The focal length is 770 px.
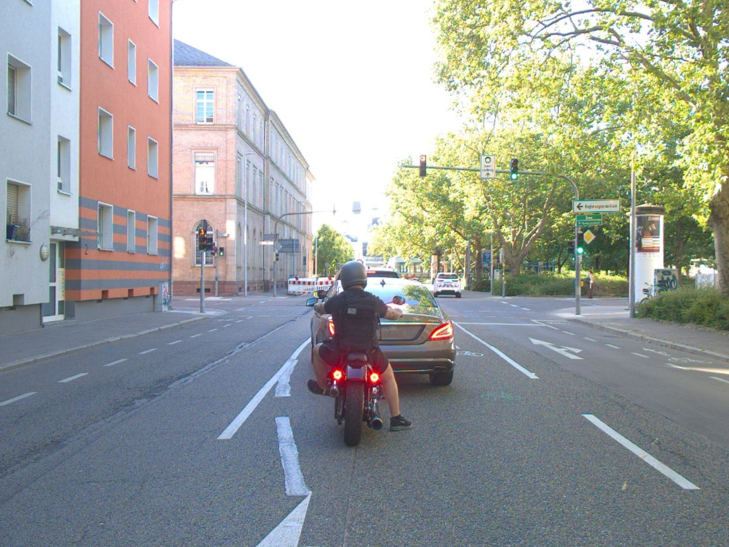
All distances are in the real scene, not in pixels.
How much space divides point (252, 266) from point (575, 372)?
44451 mm

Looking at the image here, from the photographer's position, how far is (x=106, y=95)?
24.1m

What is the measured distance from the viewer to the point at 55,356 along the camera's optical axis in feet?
48.6

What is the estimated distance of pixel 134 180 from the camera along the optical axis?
26.7m

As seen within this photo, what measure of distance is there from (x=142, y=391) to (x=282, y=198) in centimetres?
6027

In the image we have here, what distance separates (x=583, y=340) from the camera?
18566mm

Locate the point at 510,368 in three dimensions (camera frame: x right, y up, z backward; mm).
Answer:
(2373, -1481, -12486)

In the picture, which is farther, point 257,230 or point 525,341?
point 257,230

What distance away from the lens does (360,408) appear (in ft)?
22.0

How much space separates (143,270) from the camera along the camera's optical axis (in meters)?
27.9

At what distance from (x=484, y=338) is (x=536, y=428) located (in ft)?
35.3

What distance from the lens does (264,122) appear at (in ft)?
199

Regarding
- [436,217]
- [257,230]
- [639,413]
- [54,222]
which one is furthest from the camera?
[436,217]

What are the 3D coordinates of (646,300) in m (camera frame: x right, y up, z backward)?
(9.63, -0.90, -25.97)

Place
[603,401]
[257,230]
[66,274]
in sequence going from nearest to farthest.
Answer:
[603,401]
[66,274]
[257,230]

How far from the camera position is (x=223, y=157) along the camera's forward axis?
1909 inches

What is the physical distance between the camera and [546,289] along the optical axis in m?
52.7

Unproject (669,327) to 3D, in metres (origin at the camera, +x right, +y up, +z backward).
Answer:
(8.56, -1.44, -21.36)

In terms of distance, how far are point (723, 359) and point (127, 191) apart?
1922 cm

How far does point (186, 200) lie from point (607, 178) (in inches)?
1065

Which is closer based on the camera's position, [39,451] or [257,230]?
[39,451]

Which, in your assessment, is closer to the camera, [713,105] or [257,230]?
[713,105]

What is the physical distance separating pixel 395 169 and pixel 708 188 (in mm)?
54953
